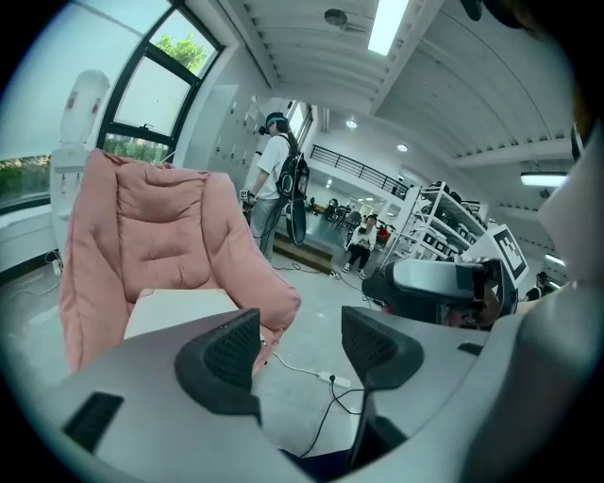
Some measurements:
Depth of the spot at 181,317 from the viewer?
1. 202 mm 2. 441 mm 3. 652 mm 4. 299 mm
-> 4
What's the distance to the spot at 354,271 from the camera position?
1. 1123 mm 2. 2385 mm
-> 2
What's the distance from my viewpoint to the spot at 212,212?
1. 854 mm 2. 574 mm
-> 2
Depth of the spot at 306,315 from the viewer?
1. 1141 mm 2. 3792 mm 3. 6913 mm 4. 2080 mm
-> 1
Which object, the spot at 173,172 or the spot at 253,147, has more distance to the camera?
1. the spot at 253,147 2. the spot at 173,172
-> 1
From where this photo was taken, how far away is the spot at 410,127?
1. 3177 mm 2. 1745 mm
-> 2
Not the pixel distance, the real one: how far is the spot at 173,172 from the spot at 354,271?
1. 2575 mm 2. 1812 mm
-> 1
